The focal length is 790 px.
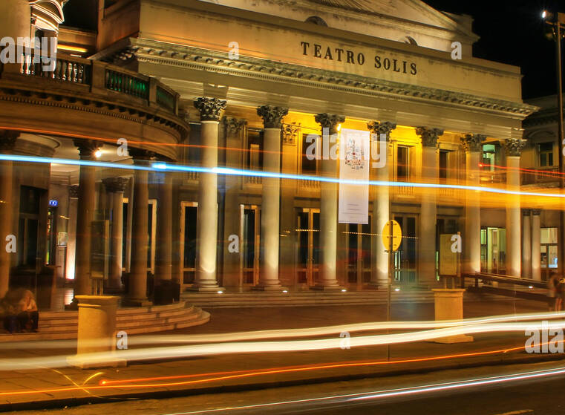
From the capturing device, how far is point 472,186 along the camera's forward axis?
125ft

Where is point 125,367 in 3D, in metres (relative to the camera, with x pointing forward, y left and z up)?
(14.86, 2.87, -2.93)

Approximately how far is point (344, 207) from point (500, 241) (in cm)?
1512

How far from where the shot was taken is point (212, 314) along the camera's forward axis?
2636 centimetres

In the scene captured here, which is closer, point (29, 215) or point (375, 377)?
point (375, 377)

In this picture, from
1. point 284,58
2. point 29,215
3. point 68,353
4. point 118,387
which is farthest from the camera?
point 284,58

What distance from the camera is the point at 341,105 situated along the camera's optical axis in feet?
115

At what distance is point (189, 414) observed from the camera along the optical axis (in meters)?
10.7

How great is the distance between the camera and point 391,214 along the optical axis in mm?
39093

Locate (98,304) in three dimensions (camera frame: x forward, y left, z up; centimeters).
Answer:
(1493, 338, -179)

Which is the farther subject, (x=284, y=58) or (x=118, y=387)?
(x=284, y=58)

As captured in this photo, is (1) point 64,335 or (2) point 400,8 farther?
(2) point 400,8

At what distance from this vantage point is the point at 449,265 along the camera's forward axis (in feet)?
114

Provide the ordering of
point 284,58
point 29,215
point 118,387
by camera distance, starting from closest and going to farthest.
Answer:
1. point 118,387
2. point 29,215
3. point 284,58

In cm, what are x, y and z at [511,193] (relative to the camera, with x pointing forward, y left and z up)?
(3983, -1180, 72)

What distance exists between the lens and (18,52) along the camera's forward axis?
77.8 ft

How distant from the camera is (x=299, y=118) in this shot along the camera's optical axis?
118 ft

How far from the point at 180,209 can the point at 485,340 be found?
46.5 feet

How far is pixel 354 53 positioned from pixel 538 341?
63.9 ft

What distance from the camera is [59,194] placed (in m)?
31.5

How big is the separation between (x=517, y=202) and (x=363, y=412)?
103 ft

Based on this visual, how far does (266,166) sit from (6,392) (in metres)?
21.7

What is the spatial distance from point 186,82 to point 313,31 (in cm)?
653
